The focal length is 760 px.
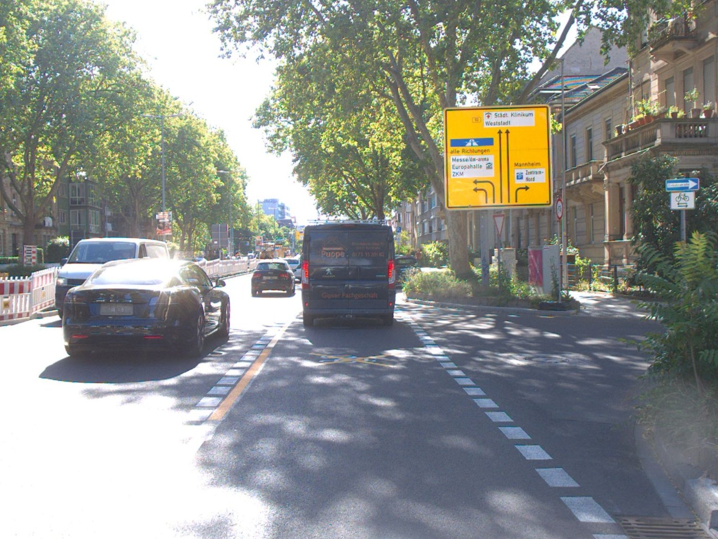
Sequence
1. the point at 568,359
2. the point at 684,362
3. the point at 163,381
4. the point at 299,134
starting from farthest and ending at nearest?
the point at 299,134, the point at 568,359, the point at 163,381, the point at 684,362

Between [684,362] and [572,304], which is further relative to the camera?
[572,304]

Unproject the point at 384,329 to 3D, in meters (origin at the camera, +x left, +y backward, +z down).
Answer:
(-0.53, -15.79, 1.19)

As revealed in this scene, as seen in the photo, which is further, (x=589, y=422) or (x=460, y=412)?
(x=460, y=412)

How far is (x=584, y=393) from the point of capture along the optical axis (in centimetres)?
879

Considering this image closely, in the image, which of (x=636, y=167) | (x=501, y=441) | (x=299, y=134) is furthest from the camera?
(x=299, y=134)

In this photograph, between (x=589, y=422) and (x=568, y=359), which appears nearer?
(x=589, y=422)

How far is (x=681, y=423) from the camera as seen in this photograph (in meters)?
6.03

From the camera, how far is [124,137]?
2336 inches

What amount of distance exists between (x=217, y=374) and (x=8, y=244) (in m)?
66.2

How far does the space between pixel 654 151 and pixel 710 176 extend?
9.59 ft

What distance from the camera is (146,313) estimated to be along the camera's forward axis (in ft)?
34.0

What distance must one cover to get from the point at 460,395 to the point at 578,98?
38.7 metres

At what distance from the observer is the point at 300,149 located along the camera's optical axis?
62.1 metres

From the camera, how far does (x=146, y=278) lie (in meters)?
10.7

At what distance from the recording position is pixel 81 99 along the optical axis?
2008 inches

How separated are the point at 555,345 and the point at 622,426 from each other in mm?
6267

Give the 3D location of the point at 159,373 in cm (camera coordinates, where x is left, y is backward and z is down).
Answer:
(259, -993, 129)

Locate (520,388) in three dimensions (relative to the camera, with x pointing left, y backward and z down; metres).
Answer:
(-1.94, -9.20, 1.36)

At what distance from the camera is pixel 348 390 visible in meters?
8.90

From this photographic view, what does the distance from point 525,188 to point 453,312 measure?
19.0 feet

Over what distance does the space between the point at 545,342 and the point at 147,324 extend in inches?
278

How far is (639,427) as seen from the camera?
7.10 metres
